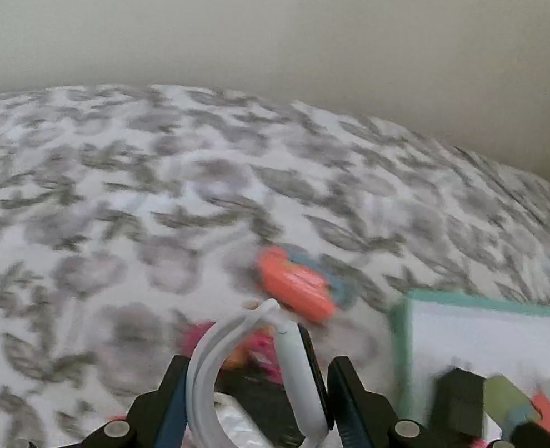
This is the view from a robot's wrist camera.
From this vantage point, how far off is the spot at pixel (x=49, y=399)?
18.4 centimetres, roughly.
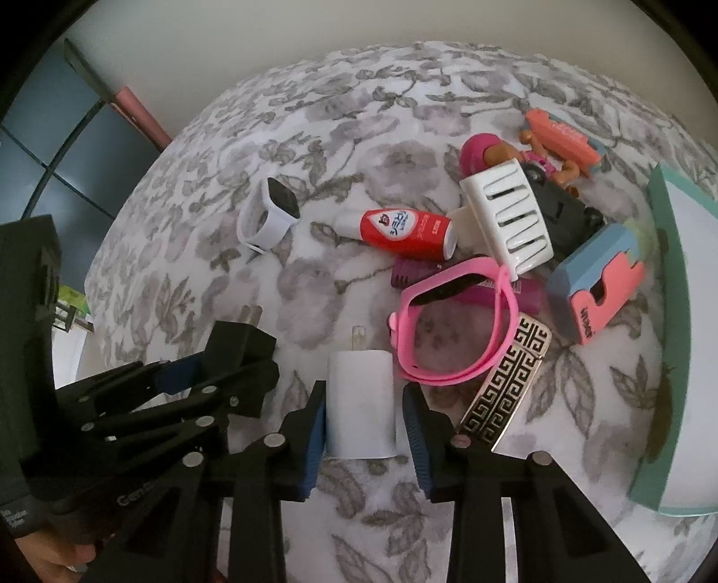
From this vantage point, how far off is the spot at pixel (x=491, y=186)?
9.9 centimetres, roughly.
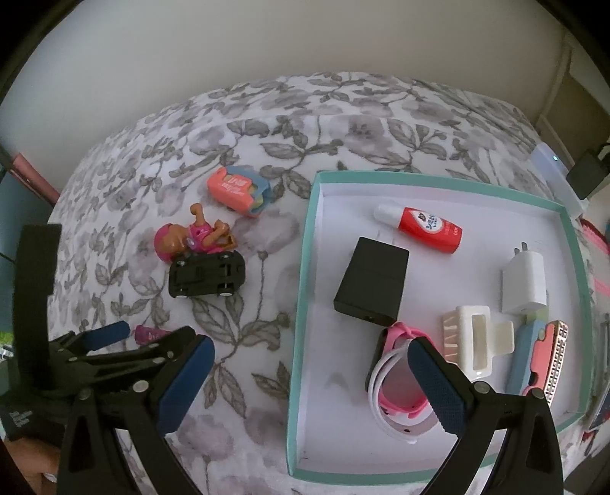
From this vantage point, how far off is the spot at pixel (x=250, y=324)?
18.0 centimetres, roughly.
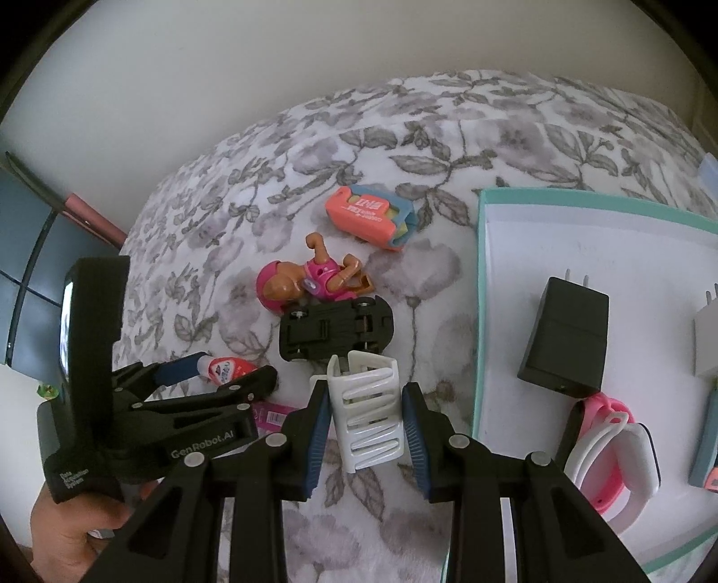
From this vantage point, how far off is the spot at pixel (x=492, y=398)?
13.2 centimetres, roughly.
